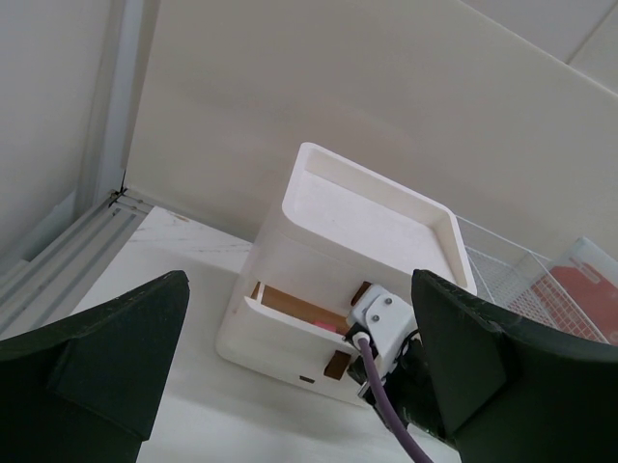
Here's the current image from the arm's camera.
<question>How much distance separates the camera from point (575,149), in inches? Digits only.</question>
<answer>26.7</answer>
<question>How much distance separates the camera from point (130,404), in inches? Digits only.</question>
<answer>4.0</answer>
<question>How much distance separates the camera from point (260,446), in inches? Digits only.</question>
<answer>18.3</answer>
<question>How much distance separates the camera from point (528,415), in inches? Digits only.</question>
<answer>2.7</answer>
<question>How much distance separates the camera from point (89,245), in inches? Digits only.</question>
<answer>24.1</answer>
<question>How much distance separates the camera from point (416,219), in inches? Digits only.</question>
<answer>23.5</answer>
